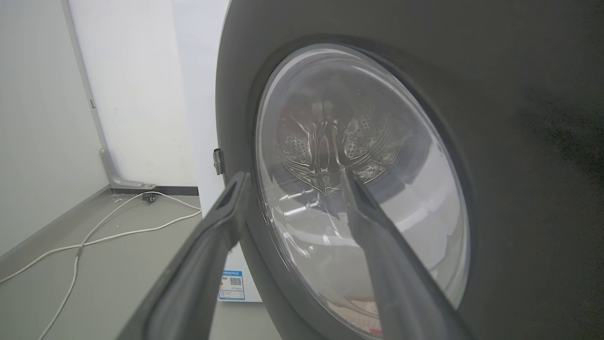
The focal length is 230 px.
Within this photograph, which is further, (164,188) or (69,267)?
(164,188)

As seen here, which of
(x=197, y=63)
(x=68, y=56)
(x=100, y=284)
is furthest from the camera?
(x=68, y=56)

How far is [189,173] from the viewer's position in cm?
112.8

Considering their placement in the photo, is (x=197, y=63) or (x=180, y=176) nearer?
(x=197, y=63)

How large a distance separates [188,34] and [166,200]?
39.15 inches

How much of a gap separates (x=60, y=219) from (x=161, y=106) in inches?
23.77

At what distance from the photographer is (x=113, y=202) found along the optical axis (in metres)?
1.114

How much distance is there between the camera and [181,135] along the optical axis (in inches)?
41.50

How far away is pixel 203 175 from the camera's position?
0.469 meters

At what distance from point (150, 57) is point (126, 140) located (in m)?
0.409

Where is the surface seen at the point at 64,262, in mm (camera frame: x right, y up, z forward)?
(-821, -350, 762)

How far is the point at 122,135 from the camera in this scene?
3.452 ft

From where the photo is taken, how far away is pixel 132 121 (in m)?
1.024

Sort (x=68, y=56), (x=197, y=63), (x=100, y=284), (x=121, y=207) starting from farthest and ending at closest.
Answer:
(x=121, y=207) > (x=68, y=56) > (x=100, y=284) > (x=197, y=63)

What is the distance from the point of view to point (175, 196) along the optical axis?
1.178m

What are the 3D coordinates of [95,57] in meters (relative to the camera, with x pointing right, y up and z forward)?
(-0.842, 0.431, 0.913)

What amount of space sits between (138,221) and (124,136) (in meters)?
0.399

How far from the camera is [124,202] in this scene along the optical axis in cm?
111.5

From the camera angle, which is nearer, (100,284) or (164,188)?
(100,284)

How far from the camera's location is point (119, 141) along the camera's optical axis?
1.063 metres

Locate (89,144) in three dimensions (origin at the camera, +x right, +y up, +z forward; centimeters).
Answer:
(-93.3, 8.0, 99.3)

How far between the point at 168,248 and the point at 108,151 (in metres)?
0.609

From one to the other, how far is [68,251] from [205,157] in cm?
83.3
